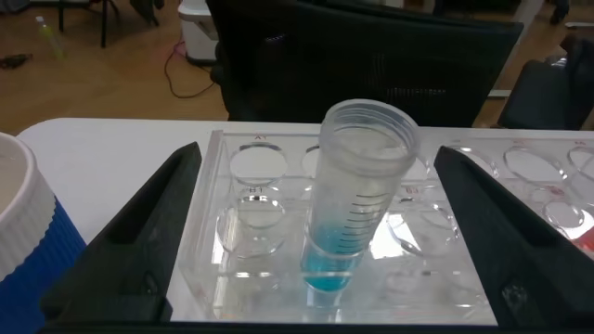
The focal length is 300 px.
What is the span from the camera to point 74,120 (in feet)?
0.887

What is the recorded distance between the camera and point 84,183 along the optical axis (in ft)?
0.723

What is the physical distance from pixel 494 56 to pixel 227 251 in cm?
25.7

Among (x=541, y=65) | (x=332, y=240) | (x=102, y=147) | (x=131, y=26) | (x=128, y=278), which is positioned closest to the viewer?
(x=128, y=278)

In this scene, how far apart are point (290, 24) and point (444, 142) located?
0.182 meters

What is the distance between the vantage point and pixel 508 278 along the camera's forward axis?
0.276 ft

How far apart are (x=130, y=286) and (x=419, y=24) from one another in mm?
265

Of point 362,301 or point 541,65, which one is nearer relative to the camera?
point 362,301

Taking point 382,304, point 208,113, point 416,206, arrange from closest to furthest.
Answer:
1. point 382,304
2. point 416,206
3. point 208,113

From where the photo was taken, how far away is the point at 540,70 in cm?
47.5

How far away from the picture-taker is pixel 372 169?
0.090 metres

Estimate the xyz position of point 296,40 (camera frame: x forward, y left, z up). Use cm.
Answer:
(33.0, -0.5, 13.9)

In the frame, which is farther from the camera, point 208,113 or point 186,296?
point 208,113

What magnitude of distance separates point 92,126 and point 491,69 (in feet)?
1.165

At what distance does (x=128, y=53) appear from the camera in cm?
179.8

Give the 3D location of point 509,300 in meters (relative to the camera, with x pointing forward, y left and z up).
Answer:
(0.083, -0.061, -0.038)

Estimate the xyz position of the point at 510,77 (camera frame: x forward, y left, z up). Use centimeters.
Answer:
(177.1, -130.7, 52.9)

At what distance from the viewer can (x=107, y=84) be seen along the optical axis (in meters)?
1.566

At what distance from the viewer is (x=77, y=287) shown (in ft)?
0.243

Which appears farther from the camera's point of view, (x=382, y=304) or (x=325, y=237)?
(x=382, y=304)

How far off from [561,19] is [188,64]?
9.216ft

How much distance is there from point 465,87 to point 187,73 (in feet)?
5.346

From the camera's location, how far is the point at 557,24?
7.659 ft
